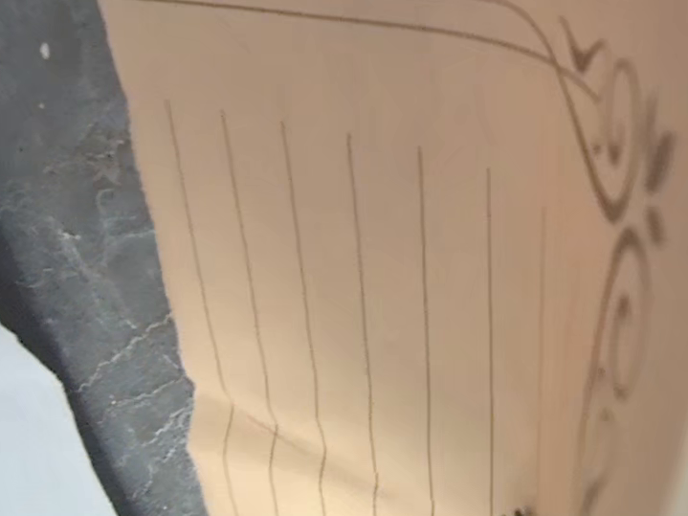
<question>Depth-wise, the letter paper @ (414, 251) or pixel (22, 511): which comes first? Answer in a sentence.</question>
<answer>Between pixel (22, 511) and the letter paper @ (414, 251), the nearer to the camera turns out to be the letter paper @ (414, 251).</answer>
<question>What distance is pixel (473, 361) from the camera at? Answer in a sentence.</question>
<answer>The range from the camera to pixel (473, 361) is 9.4cm.</answer>
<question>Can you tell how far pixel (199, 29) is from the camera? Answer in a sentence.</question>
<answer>Pixel (199, 29) appears at a camera distance of 10.6cm.</answer>
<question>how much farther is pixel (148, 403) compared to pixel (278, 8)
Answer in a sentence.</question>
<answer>The distance from the camera to pixel (148, 403) exceeds that to pixel (278, 8) by 6.9cm.</answer>
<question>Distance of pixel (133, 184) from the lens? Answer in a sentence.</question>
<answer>Judging by eye, pixel (133, 184) is 13.4cm from the camera.</answer>
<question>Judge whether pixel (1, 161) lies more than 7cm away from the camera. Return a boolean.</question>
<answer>true</answer>
